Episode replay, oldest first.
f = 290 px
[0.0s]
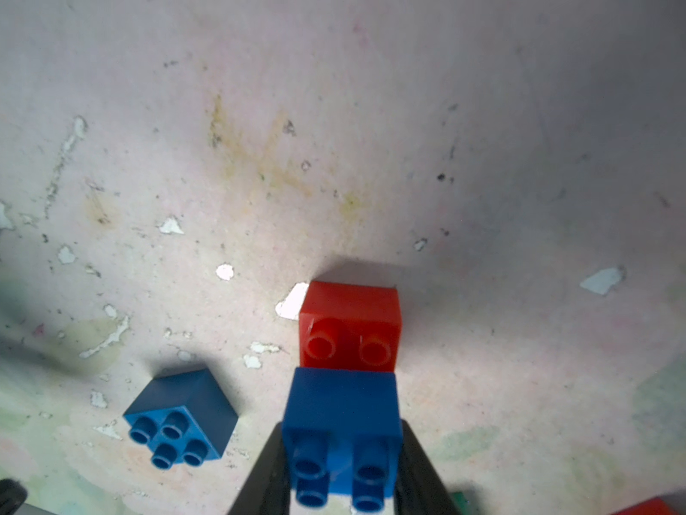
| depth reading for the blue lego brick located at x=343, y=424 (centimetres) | 7.4 |
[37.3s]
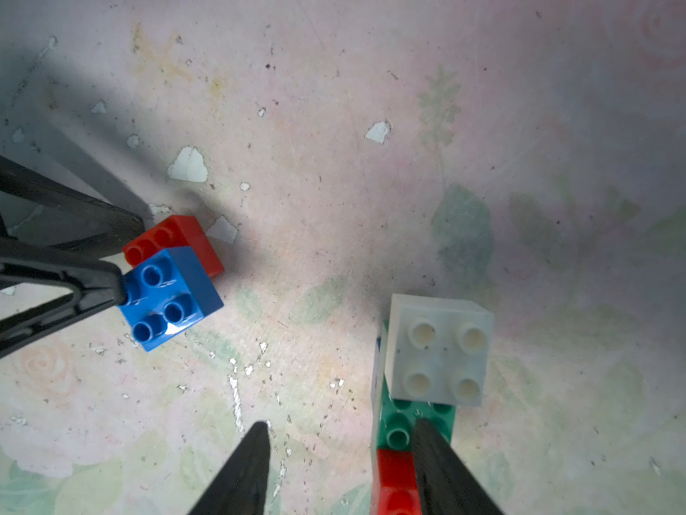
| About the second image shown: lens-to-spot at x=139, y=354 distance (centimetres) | 16.4 |
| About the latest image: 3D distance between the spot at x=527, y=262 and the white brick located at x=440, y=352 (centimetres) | 9.0 |
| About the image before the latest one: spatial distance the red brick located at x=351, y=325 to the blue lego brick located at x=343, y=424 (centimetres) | 2.5 |
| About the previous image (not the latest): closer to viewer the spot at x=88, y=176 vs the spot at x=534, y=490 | spot at x=88, y=176 |
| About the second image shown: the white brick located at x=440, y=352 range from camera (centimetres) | 9.7 |
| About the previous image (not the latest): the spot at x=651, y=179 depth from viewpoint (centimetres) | 8.5 |
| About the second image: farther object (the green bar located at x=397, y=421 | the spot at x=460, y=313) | green bar located at x=397, y=421 |
